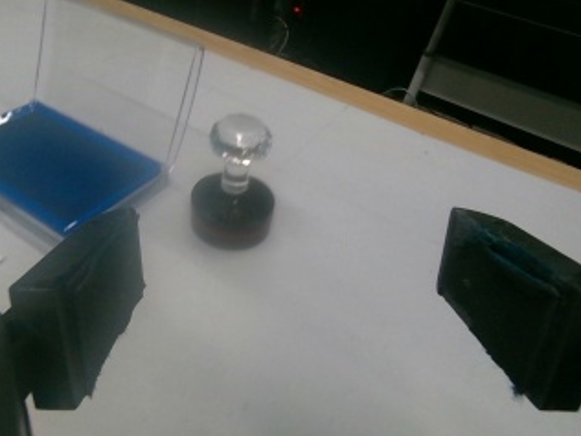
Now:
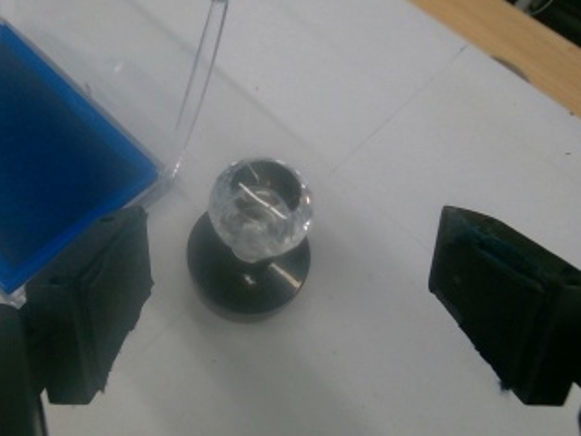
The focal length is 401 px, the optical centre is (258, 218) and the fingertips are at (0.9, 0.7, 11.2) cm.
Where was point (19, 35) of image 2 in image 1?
[48, 107]
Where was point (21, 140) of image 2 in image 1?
[57, 159]
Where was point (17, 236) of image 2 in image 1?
[65, 205]
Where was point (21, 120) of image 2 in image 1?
[56, 149]
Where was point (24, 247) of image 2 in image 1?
[71, 211]
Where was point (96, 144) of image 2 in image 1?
[112, 157]
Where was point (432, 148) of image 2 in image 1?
[341, 156]
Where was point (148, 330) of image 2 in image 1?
[165, 260]
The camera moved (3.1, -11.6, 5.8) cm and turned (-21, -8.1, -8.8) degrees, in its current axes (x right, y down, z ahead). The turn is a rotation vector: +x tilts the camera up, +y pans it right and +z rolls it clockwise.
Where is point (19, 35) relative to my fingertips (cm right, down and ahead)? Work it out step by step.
In image 1: (48, 107)
Lens distortion: small
Corrected for the turn = (48, 107) rotated by (21, 8.1, 8.8) degrees = (115, -97)
Parallax in y = -97 - 35 = -132 px
Pixels from centre = -97 - 218 = -315 px
Depth = (focal length * move down - pixels from centre * move ahead) / parallax = (401 * (-11.6) - (-315) * 5.8) / (-132) = (-4651.6 - (-1827)) / (-132) = -2824.6 / (-132) = 21.4 cm
Right of the camera ~ -12.9 cm
Down from the camera ~ -9.9 cm
Offset = (right, down, depth) - fingertips = (-12.9, -9.9, 21.4) - (0.9, 0.7, 11.2) = (-13.8, -10.6, 10.2) cm
Between the fingers? no
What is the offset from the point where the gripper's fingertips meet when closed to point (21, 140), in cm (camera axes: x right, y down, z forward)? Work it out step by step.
In image 1: (57, 159)
Lens distortion: small
Corrected for the turn = (57, 159) rotated by (21, 8.1, 8.8) degrees = (125, -28)
Parallax in y = -28 - 140 = -168 px
Pixels from centre = -28 - 218 = -246 px
Depth = (focal length * move down - pixels from centre * move ahead) / parallax = (401 * (-11.6) - (-246) * 5.8) / (-168) = (-4651.6 - (-1426.8)) / (-168) = -3224.8 / (-168) = 19.2 cm
Right of the camera ~ -11.5 cm
Down from the camera ~ -3.8 cm
Offset = (right, down, depth) - fingertips = (-11.5, -3.8, 19.2) - (0.9, 0.7, 11.2) = (-12.4, -4.5, 8.0) cm
Between the fingers? no
